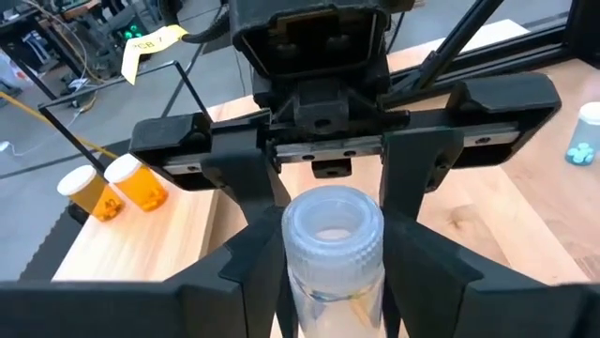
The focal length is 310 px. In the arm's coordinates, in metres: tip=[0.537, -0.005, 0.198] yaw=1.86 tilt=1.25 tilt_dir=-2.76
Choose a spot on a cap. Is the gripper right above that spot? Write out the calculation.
Cap: at (330, 285)
Spot straight below the gripper: (330, 225)
Error right in the picture ≈ -0.002 m
Error up in the picture ≈ -0.023 m
Picture right, in the arm's axes = (cos(yaw), sin(yaw)) = (cos(1.86), sin(1.86)) = (-0.285, 0.958)
Picture up, in the arm's axes = (-sin(yaw), cos(yaw)) = (-0.958, -0.285)
Move = error right · picture right + error up · picture up = -0.002 · (-0.285, 0.958) + (-0.023) · (-0.958, -0.285) = (0.023, 0.005) m
Target = tip + move = (0.537, -0.005) + (0.023, 0.005) = (0.560, 0.000) m
Distance to move = √(0.023² + 0.005²) = 0.024 m
Lined up (within 0.02 m)? 0.024 ≥ 0.02, so no
